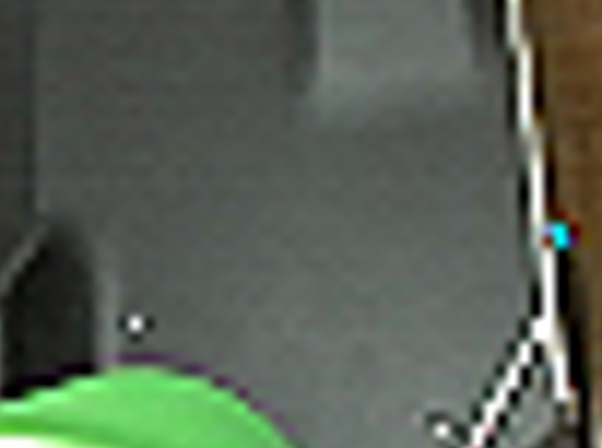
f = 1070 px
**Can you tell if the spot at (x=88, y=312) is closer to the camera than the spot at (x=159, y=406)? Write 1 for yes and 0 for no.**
0

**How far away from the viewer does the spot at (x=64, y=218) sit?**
48.8 centimetres.

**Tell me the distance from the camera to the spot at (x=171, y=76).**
49.8 centimetres.

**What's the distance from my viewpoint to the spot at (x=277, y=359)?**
45.0 centimetres.

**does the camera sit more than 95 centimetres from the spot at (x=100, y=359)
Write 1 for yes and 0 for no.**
0

